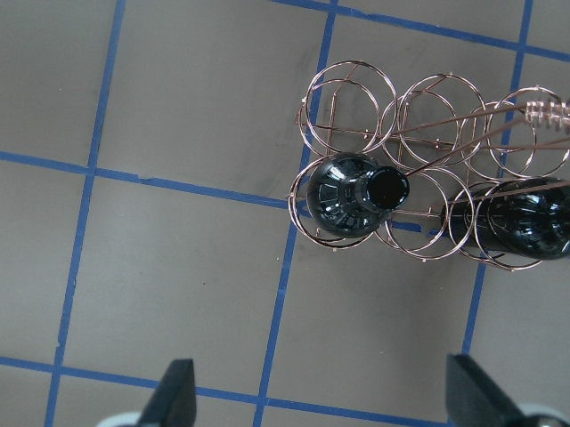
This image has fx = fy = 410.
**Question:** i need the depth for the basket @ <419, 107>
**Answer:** The range from the camera to the basket @ <419, 107> is 49.4 cm.

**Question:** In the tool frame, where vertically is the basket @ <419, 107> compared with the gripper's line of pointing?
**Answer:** The gripper's vertical error to the basket @ <419, 107>, expressed in its own frame, is 15.4 cm up.

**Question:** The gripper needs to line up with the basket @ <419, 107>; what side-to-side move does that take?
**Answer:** Measured sideways from the fingers, the position of the basket @ <419, 107> is 14.5 cm to the right.

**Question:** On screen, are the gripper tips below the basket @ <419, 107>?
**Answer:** Yes.

